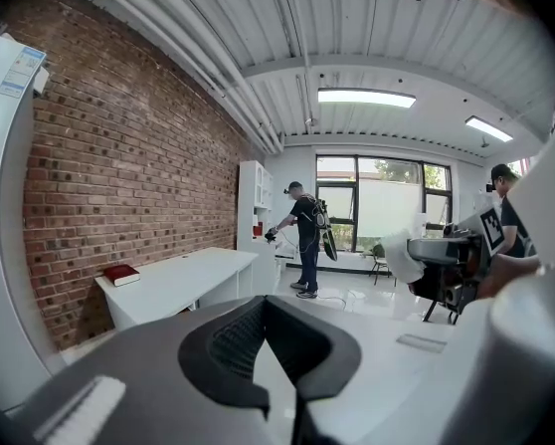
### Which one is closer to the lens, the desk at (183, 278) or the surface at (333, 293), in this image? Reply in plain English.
Looking at the desk at (183, 278) and the surface at (333, 293), what sits nearer the lens is the desk at (183, 278).

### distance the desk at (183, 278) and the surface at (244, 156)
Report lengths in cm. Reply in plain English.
From the desk at (183, 278) to the surface at (244, 156) it is 215 centimetres.

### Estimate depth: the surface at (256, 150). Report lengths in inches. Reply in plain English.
The distance between the lens and the surface at (256, 150) is 113 inches.

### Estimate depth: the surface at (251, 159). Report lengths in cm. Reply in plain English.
In camera coordinates, the surface at (251, 159) has a depth of 266 centimetres.

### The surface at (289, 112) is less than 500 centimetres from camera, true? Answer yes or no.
yes

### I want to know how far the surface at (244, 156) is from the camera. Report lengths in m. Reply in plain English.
The surface at (244, 156) appears at a camera distance of 2.37 metres.

